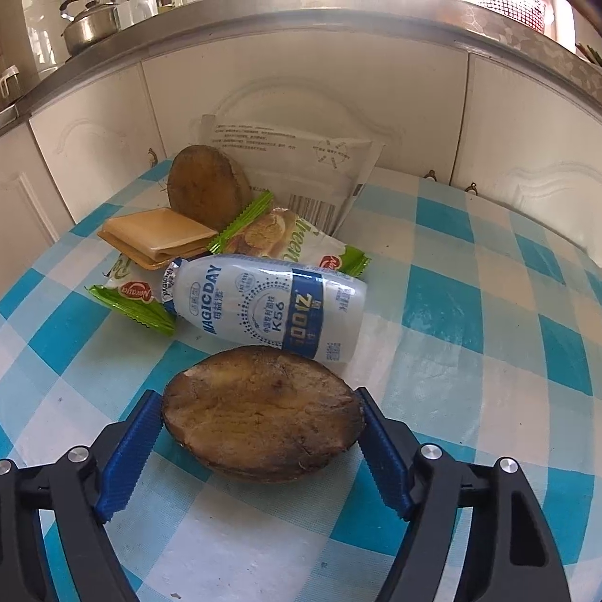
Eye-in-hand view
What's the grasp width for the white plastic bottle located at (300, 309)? 3.7 centimetres
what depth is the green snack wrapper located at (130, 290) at 15.2 centimetres
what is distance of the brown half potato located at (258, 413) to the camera 10.4 centimetres
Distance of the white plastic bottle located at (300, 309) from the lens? 11.4 centimetres
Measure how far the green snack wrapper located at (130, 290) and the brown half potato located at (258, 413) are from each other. 9.9 centimetres
